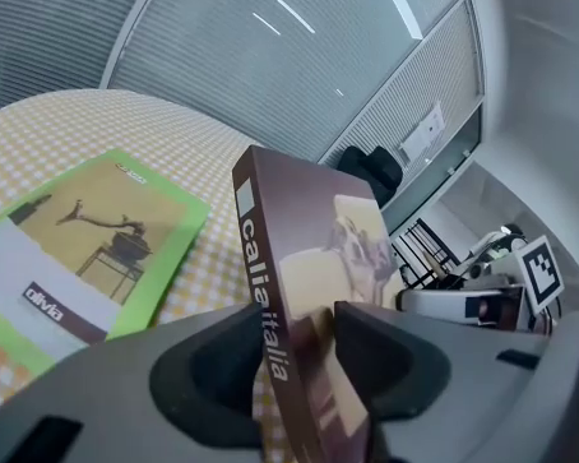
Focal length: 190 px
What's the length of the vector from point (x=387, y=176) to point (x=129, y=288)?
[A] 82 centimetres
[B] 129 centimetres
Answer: B
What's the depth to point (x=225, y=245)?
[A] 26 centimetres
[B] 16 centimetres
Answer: A
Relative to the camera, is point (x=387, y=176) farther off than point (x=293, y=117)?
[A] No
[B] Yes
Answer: B
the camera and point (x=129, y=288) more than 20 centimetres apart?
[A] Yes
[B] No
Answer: B
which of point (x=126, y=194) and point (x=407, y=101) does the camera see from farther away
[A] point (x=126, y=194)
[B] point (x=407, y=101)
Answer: B
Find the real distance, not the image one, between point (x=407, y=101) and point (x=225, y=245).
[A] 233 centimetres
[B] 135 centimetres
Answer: B
